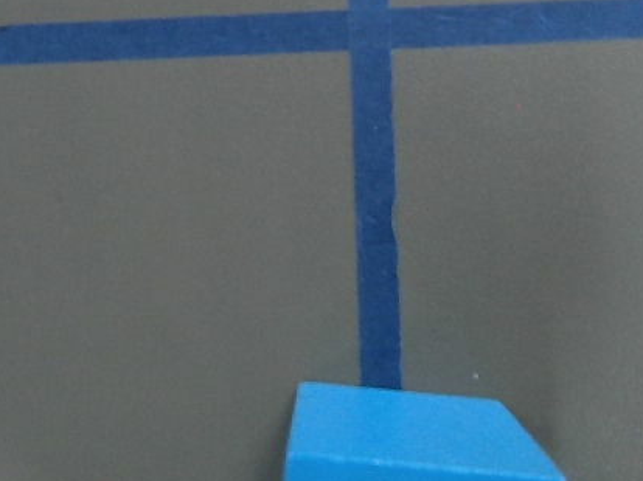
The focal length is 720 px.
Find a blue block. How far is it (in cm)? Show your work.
Location: (390, 469)
Edge pixels: (286, 467), (556, 467)
Apparent size = 556 - 286 = 270 px
Real size ~ 4.7 cm
Distance from the camera = focal length * real size / apparent size = 720 * 4.7 / 270 = 12.5 cm
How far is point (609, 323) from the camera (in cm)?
16.9
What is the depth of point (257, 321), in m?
0.174
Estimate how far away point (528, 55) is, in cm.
17.2
